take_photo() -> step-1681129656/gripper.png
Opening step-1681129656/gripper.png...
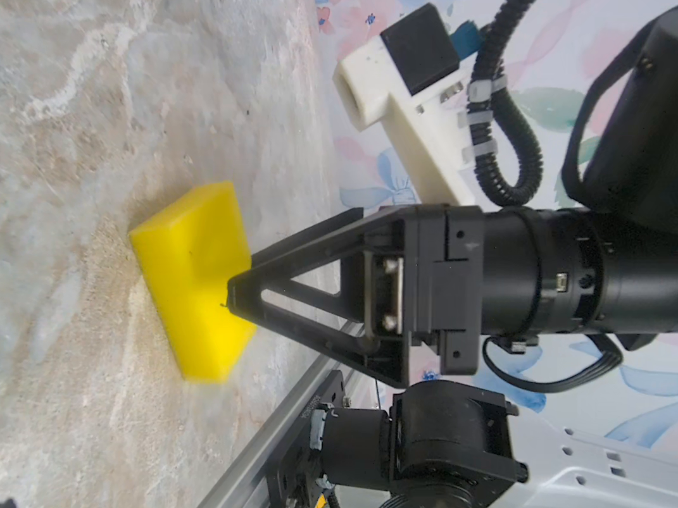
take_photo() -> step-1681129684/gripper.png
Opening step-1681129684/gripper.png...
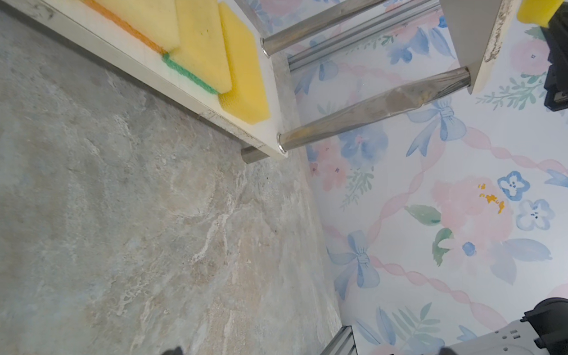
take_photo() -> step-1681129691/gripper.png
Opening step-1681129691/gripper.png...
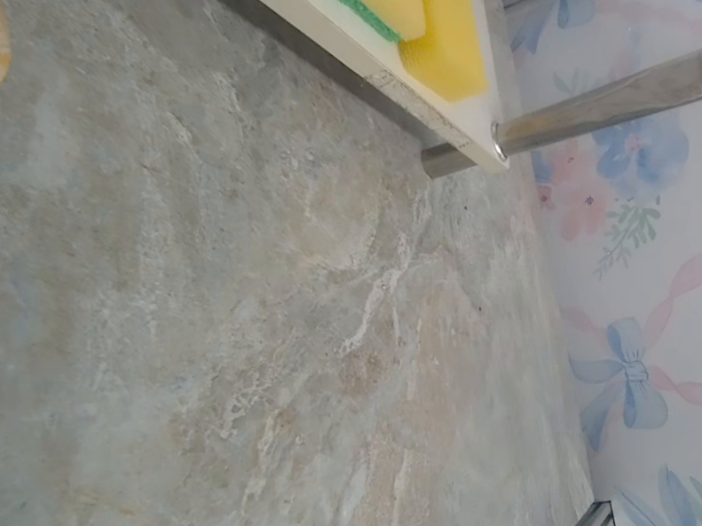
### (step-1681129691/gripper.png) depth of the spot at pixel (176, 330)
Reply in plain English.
The camera is separated from the spot at pixel (176, 330) by 10.6 inches.

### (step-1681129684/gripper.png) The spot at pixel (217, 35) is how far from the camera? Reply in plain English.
The spot at pixel (217, 35) lies at roughly 12.7 inches from the camera.

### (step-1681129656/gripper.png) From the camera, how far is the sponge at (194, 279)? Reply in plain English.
The camera sees the sponge at (194, 279) at a depth of 7.8 inches.

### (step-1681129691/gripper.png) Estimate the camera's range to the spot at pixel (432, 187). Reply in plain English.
Seen from the camera, the spot at pixel (432, 187) lies at a depth of 19.5 inches.

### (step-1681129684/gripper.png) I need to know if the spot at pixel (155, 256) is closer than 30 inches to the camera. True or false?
true

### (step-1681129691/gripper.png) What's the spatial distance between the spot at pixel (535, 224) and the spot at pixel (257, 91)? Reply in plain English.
The distance separating the spot at pixel (535, 224) and the spot at pixel (257, 91) is roughly 19.4 inches.

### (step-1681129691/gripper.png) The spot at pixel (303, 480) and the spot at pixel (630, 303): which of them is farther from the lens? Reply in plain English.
From the camera's viewpoint, the farther of the spot at pixel (303, 480) and the spot at pixel (630, 303) is the spot at pixel (630, 303).

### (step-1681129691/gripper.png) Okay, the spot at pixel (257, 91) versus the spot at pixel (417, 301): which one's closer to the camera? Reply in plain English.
Between the spot at pixel (417, 301) and the spot at pixel (257, 91), the nearer to the camera turns out to be the spot at pixel (257, 91).

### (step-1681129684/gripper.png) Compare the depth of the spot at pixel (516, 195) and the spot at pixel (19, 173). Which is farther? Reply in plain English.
Comparing how far the spot at pixel (516, 195) and the spot at pixel (19, 173) are from the camera, the farther is the spot at pixel (516, 195).

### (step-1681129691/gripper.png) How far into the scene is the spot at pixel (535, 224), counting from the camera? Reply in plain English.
The spot at pixel (535, 224) has a depth from the camera of 29.2 inches.

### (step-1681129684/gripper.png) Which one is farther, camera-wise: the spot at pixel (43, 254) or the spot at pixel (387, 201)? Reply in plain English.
Of the two, the spot at pixel (43, 254) and the spot at pixel (387, 201), the farther is the spot at pixel (387, 201).

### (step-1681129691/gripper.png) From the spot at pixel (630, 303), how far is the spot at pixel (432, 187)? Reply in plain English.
The direct distance between the spot at pixel (630, 303) and the spot at pixel (432, 187) works out to 16.9 inches.

